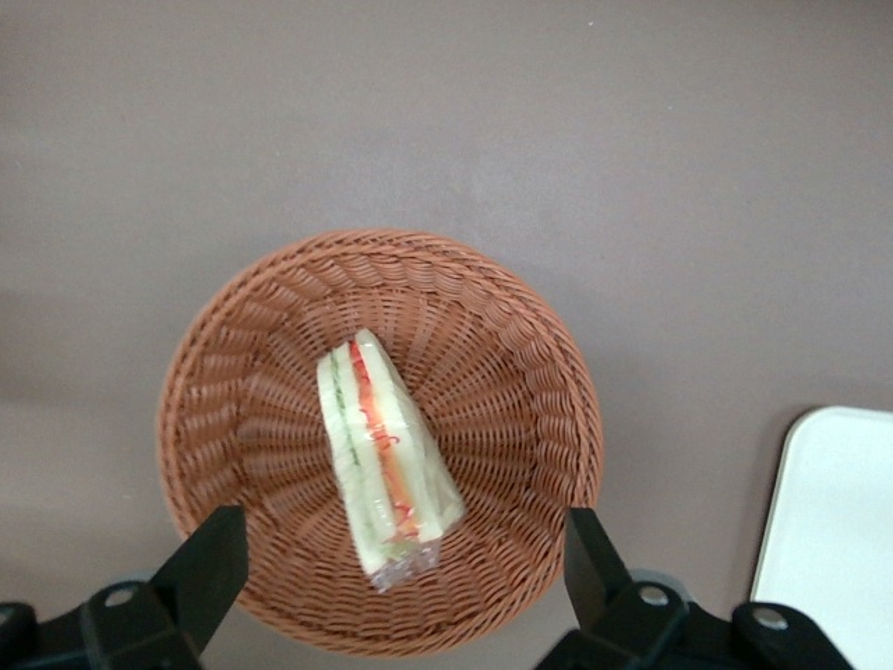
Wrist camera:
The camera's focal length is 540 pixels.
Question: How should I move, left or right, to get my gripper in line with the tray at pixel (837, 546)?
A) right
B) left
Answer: A)

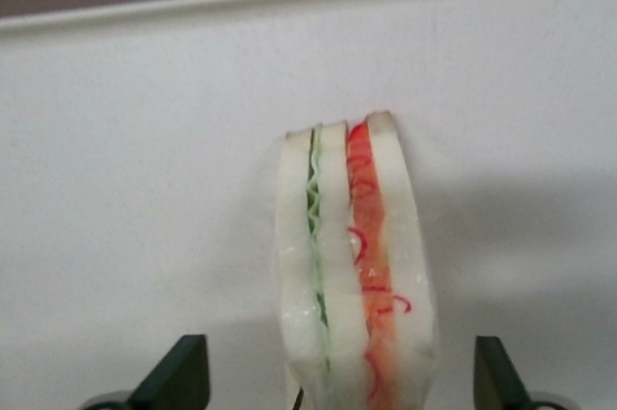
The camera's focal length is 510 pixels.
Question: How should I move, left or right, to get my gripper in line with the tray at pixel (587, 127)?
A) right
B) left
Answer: A)

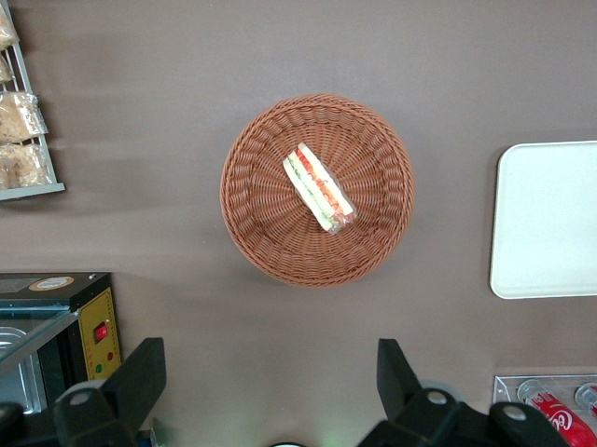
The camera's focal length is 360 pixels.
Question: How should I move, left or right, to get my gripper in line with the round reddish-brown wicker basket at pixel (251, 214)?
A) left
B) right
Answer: A)

